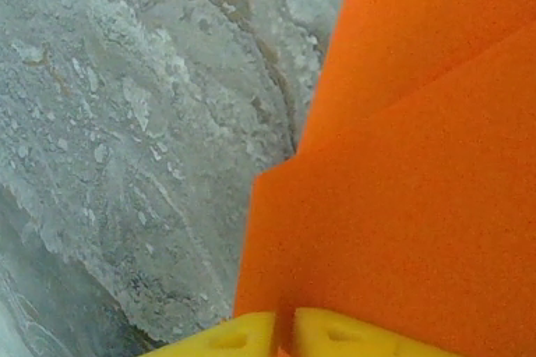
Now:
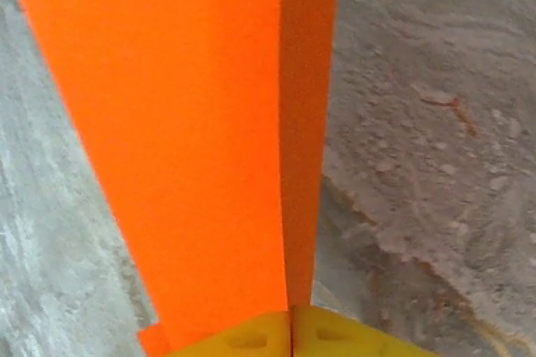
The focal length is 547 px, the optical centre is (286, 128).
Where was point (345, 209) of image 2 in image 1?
[14, 208]
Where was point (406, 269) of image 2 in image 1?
[70, 271]
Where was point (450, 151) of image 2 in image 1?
[58, 121]
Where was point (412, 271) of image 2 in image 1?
[73, 273]
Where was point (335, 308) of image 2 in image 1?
[40, 323]
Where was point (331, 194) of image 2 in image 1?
[1, 192]
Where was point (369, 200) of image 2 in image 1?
[25, 193]
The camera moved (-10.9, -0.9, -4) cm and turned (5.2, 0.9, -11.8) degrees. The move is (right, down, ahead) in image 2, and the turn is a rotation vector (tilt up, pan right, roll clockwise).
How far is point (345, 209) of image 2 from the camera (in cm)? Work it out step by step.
Match in image 1: (14, 208)
Lens distortion: small
With the camera's turn undone = (14, 208) rotated by (-5.2, -0.9, 11.8) degrees = (-16, 200)
Disparity in x = -16 − 345 = -361 px
Pixels from centre = -16 − 286 = -302 px
Depth = (focal length × move right − pixels from centre × move ahead) ÷ disparity = (547 × (-10.9) − (-302) × (-4)) ÷ (-361) = (-5962.3 − 1208) ÷ (-361) = -7170.3 ÷ (-361) = 19.9 cm
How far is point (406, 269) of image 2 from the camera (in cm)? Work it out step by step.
Match in image 1: (70, 271)
Lens distortion: small
With the camera's turn undone = (70, 271) rotated by (-5.2, -0.9, 11.8) degrees = (24, 276)
Disparity in x = 24 − 406 = -382 px
Pixels from centre = 24 − 286 = -262 px
Depth = (focal length × move right − pixels from centre × move ahead) ÷ disparity = (547 × (-10.9) − (-262) × (-4)) ÷ (-382) = (-5962.3 − 1048) ÷ (-382) = -7010.3 ÷ (-382) = 18.4 cm
